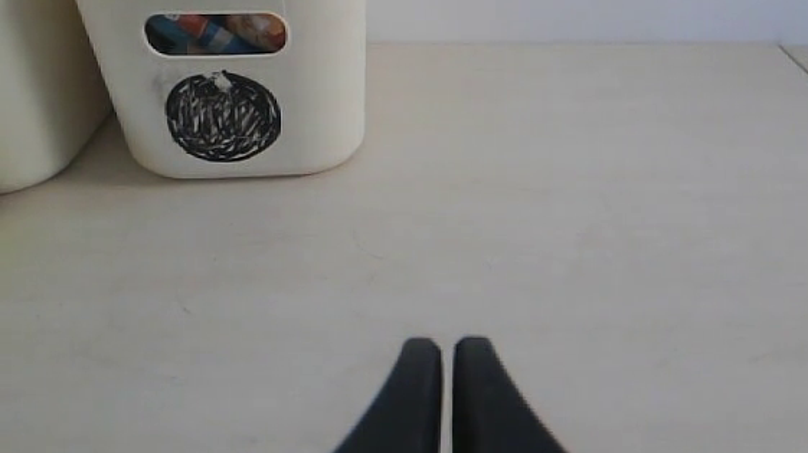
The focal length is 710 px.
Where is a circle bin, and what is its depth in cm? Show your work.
Position in the image: (324, 55)
Endpoints: (87, 30), (365, 30)
Size in the image = 365 - 87 = 278 px
Real size ≈ 15.8 cm
Depth = focal length · real size / size in the image = 710 · 15.8 / 278 = 40.4 cm
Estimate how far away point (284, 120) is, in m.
0.445
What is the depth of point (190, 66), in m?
0.414
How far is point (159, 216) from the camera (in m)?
0.440
